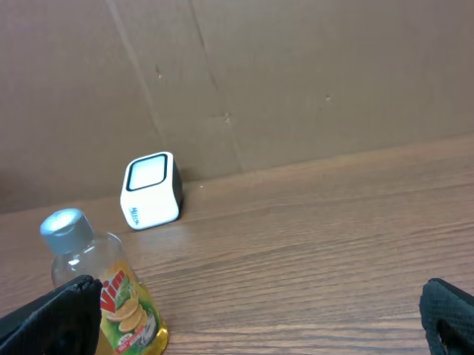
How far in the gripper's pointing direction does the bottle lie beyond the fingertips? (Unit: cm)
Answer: approx. 13.5 centimetres
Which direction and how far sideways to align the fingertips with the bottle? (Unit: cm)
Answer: 14.5 centimetres left
